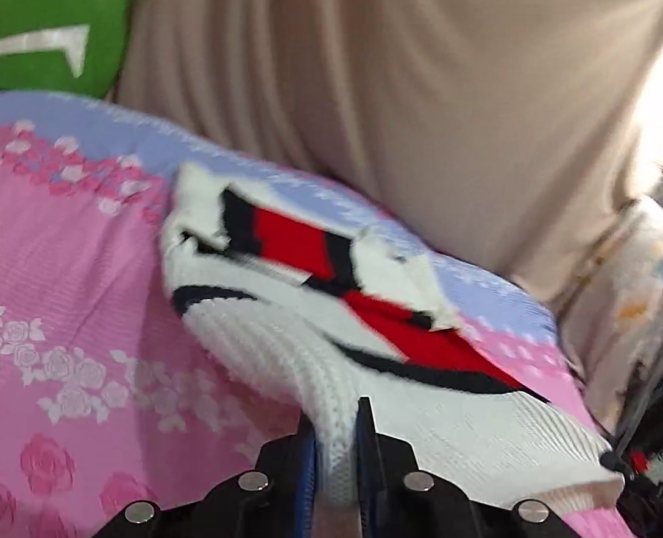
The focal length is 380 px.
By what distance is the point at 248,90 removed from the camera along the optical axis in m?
0.665

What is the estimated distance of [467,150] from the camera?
68.1 centimetres

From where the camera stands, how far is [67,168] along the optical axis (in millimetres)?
374

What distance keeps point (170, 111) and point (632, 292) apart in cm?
117.7

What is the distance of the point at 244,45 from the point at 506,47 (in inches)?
18.96

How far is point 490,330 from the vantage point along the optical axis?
601 mm

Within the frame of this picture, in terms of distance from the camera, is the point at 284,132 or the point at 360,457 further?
the point at 284,132

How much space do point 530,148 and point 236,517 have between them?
82.0cm

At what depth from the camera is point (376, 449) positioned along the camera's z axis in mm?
87

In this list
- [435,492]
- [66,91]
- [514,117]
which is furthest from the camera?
[514,117]

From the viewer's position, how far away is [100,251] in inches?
11.89

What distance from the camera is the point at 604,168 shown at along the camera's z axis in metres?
0.728

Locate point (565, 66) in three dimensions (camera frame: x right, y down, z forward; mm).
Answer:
(486, -450, 602)

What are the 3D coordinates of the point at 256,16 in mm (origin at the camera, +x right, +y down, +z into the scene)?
(-132, -462, 561)

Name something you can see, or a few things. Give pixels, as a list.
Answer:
- bed (2, 294)
- small sweater (337, 307)

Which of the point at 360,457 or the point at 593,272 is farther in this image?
the point at 593,272

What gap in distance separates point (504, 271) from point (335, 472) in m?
0.915

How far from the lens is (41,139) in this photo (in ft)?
1.233
